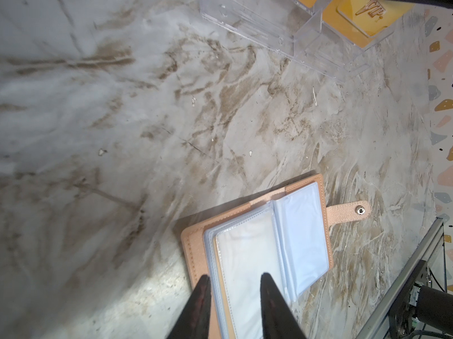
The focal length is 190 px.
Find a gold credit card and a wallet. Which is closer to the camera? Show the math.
Gold credit card: pixel (372, 14), depth ≈ 18.7 cm
Wallet: pixel (270, 236), depth ≈ 15.7 cm
Comparison: 15.7 < 18.7
Closer to the camera: wallet
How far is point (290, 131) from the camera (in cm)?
18.9
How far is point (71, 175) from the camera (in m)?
0.097
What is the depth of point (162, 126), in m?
0.122
